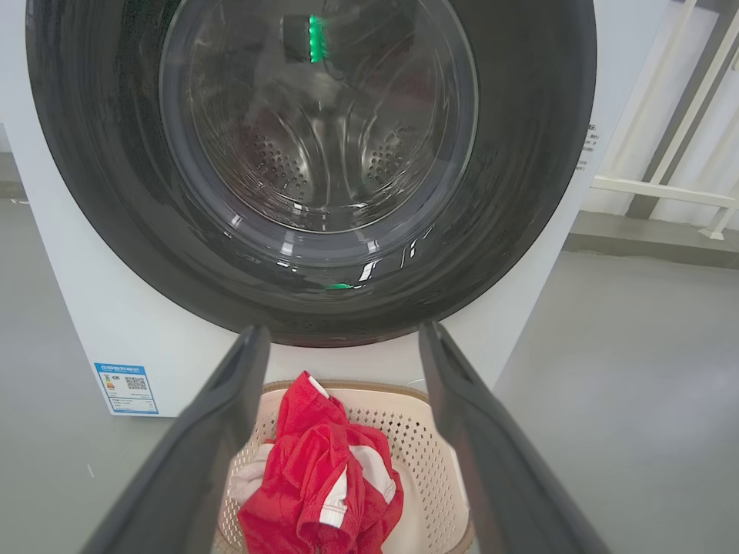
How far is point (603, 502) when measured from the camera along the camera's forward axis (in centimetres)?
59.3

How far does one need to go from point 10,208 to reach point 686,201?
255.9 cm

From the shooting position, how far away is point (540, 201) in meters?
0.403

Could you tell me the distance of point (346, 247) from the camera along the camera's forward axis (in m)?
0.477

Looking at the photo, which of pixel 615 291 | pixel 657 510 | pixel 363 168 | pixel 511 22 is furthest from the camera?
pixel 615 291

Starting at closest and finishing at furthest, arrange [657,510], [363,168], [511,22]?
[511,22] → [363,168] → [657,510]

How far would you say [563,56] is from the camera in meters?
0.327

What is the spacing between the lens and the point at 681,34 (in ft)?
4.244

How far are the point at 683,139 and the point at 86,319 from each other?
200.5cm

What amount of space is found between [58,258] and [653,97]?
1.867 metres

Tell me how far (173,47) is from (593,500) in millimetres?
842

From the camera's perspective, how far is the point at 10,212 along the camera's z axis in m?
1.101

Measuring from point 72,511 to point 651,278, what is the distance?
1.736 meters

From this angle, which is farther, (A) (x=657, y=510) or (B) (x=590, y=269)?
(B) (x=590, y=269)

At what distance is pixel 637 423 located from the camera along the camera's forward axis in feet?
2.486

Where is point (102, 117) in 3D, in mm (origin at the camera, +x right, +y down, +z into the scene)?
(-248, -150, 341)

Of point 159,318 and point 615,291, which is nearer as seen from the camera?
point 159,318

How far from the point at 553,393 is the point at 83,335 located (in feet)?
2.852

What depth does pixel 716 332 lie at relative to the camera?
1.109m

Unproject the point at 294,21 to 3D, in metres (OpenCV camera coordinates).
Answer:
(-0.069, -0.236, 0.348)

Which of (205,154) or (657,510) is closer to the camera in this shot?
(205,154)

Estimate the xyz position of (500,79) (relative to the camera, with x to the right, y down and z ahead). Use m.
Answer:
(0.120, -0.179, 0.348)

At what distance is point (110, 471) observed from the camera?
1.740ft
